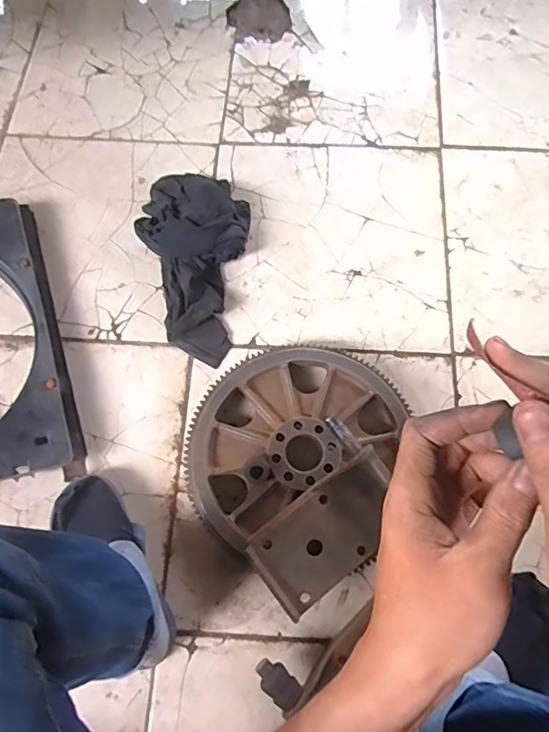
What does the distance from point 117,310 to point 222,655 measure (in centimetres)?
53.0

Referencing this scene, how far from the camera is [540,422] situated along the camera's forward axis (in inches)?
7.40

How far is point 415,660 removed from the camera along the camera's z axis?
0.685 ft

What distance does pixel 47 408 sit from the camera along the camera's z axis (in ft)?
2.31

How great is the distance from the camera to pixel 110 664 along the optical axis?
0.45 meters

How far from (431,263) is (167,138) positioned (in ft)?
1.76

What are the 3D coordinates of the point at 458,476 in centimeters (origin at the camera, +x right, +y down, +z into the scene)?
(9.8, 5.9, 25.8)

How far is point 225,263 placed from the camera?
816 millimetres

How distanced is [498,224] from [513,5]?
1.670ft

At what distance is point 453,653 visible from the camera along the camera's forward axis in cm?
20.4

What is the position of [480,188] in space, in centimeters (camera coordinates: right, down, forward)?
(35.9, -30.9, 85.2)

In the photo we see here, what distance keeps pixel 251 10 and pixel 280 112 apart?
276 mm

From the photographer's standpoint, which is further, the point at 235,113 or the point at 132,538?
the point at 235,113

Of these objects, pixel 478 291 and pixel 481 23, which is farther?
pixel 481 23

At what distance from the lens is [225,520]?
0.64 metres

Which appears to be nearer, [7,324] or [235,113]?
[7,324]

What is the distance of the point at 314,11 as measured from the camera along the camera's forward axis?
1.02 meters

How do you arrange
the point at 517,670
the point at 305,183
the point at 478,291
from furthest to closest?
1. the point at 305,183
2. the point at 478,291
3. the point at 517,670

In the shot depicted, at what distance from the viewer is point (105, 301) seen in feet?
2.66

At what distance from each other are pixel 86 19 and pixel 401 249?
2.691ft

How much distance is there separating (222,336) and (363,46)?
651mm

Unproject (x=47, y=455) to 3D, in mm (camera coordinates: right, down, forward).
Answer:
(-309, 122, 671)

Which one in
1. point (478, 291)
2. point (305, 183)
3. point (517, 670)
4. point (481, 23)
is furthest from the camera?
point (481, 23)
